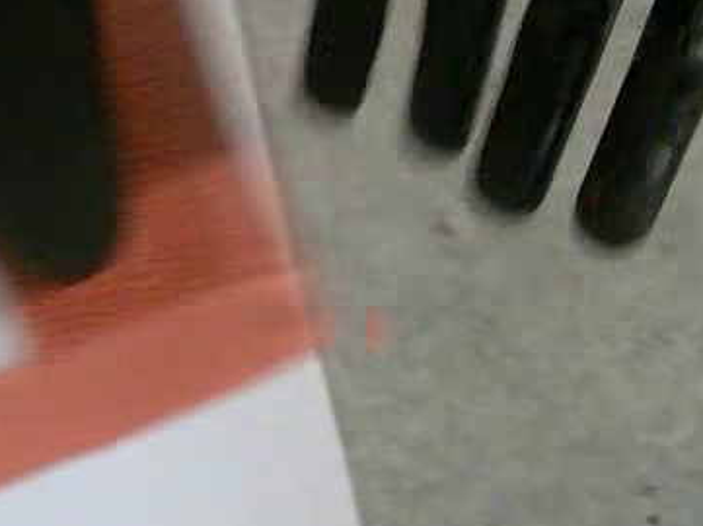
Given pixel x=195, y=525 and pixel x=242, y=108, return the one closer to the camera.
Closer: pixel x=195, y=525
Give me the range from the camera to pixel x=645, y=258. I need it in centimetres.
Approximately 50.5 centimetres.
What is the depth value of pixel x=215, y=478? I need it in centimetres.
37.3 centimetres, roughly.
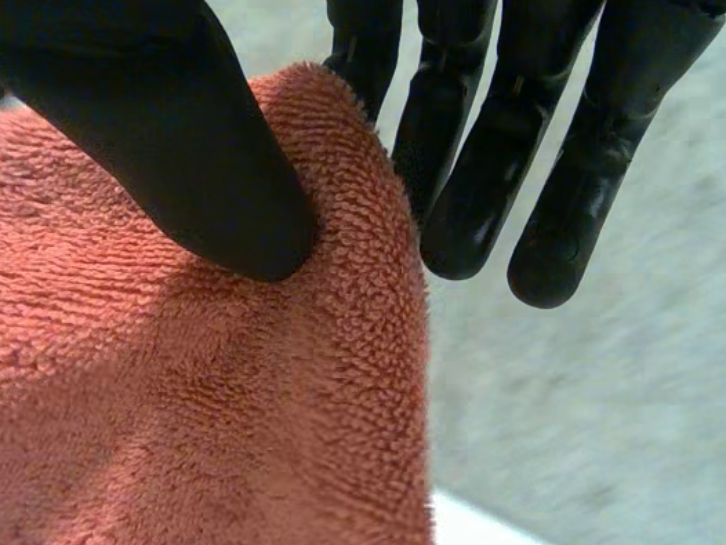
Give me the range from the camera to pixel x=670, y=199. I need it in centimetres.
Approximately 53.9 centimetres.
What is the depth value of pixel x=723, y=251? I need it in centimetres.
51.6 centimetres, roughly.
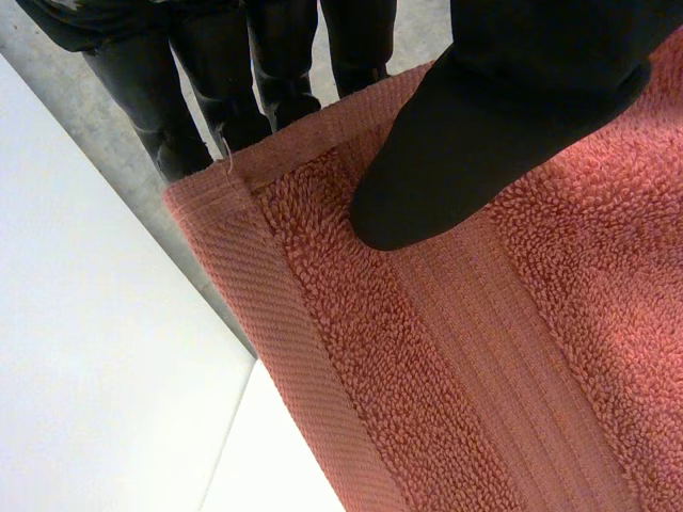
Give me the range from the camera to pixel x=96, y=179. I need it in centimetres.
Approximately 59.8 centimetres.
What is the depth value of pixel x=12, y=260? I need it in centimetres.
36.7 centimetres, roughly.
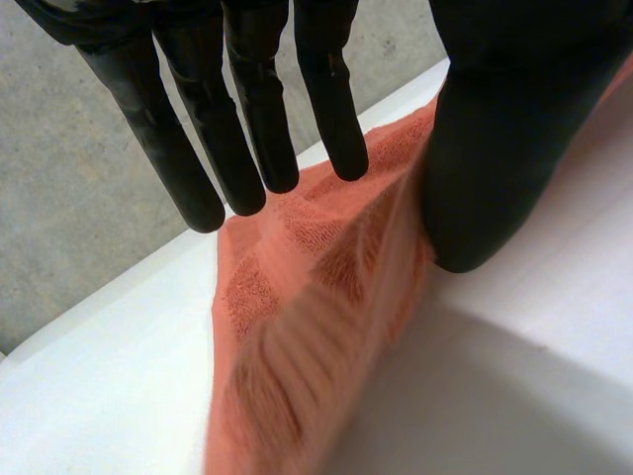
Give me the range from the camera to pixel x=151, y=296. I need it in centimetres.
Approximately 39.2 centimetres.
What is the depth value of pixel x=36, y=423? I need it in centimetres.
27.4 centimetres, roughly.
